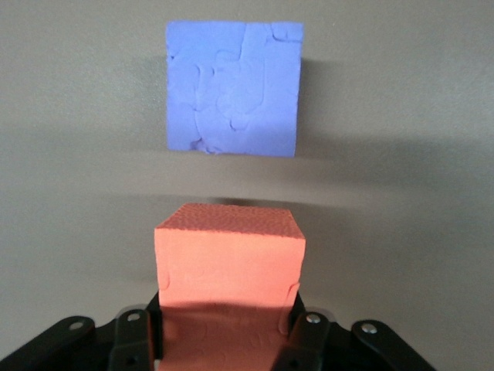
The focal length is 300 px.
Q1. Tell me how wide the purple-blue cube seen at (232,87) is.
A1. 0.060 meters

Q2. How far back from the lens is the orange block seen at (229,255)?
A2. 0.116 meters

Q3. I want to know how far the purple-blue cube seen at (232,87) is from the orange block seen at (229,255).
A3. 0.074 meters

